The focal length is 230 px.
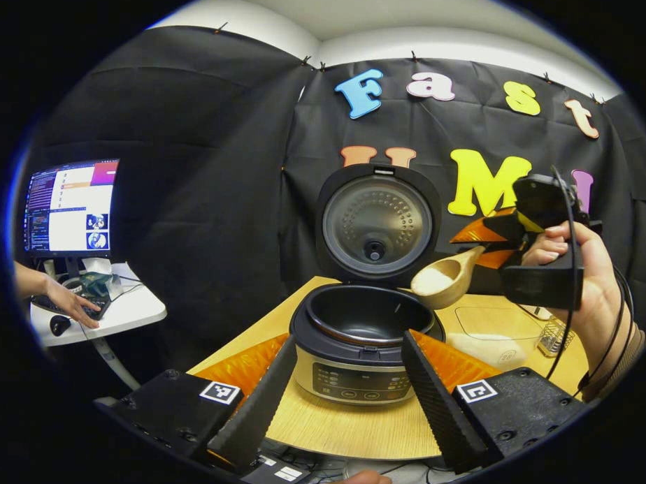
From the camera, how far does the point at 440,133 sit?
27.77 inches

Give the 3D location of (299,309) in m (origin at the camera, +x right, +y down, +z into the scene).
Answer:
(-0.035, 0.108, 0.301)

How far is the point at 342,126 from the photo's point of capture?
923mm

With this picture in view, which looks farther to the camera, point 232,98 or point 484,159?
point 232,98

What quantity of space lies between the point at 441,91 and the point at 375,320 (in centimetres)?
104.6

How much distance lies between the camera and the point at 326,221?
1.258ft

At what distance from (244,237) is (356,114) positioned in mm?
809

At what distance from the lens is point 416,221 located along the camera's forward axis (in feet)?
1.17

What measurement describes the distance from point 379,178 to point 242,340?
42.8cm

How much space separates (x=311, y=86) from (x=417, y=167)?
80.4 centimetres

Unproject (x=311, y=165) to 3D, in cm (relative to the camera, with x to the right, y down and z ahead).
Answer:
(-5.9, -38.8, 94.3)

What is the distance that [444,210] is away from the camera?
2.391 feet

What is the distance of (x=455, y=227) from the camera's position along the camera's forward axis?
2.325 feet

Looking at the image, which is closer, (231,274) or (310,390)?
(310,390)

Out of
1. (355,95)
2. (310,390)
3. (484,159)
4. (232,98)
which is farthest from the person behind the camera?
(355,95)

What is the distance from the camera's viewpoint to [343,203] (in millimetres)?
369

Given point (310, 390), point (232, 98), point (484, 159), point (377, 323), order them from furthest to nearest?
point (232, 98), point (484, 159), point (377, 323), point (310, 390)

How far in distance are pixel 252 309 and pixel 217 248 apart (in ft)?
1.18

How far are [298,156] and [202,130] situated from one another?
463 mm

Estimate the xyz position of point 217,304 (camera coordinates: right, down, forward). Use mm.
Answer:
(-459, 297, 844)

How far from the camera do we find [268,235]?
0.97 metres

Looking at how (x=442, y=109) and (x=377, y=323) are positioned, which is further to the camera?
(x=442, y=109)

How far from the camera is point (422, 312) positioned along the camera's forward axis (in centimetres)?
30.3
